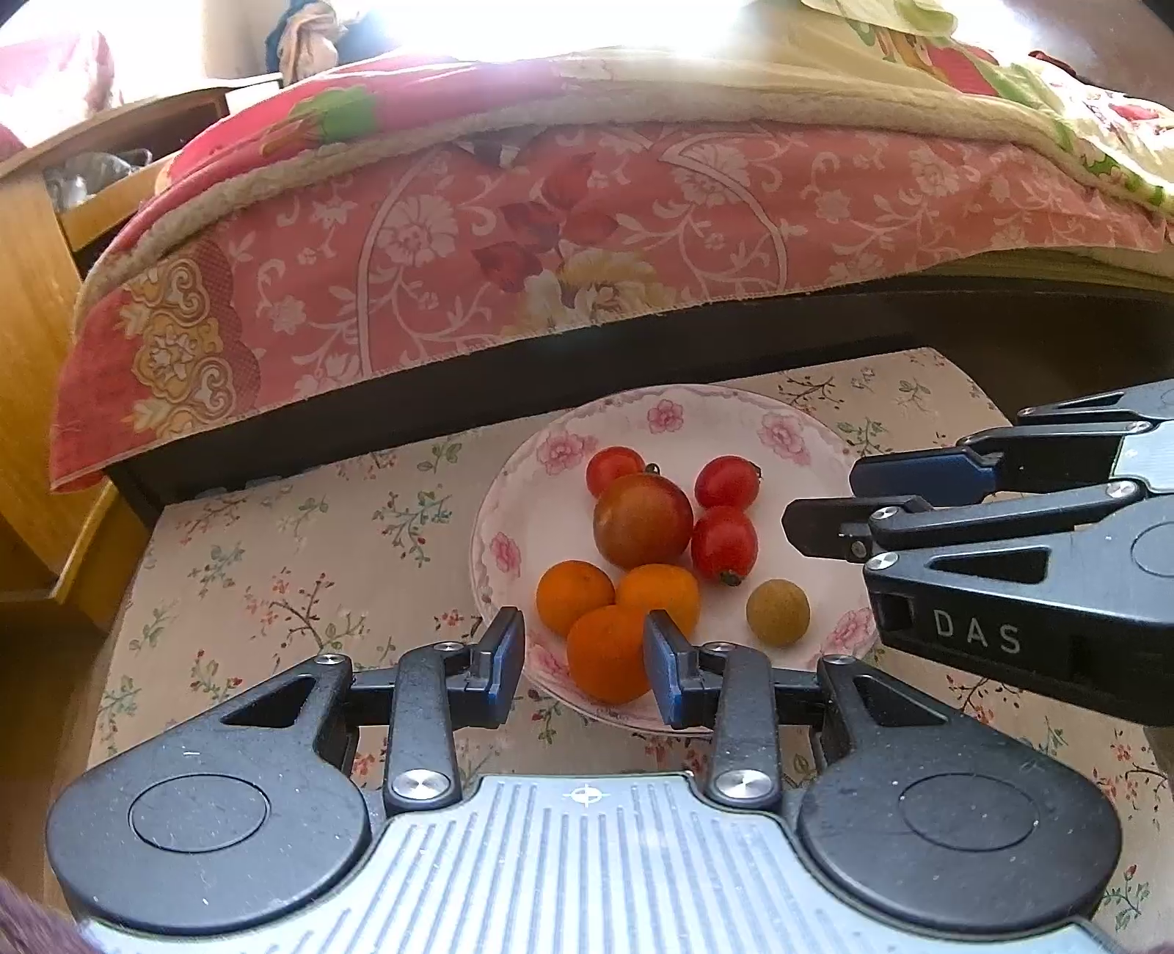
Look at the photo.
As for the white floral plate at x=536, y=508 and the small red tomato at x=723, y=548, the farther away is the white floral plate.
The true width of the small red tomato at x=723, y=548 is 3 centimeters.
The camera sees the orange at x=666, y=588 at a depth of 20 centimeters.
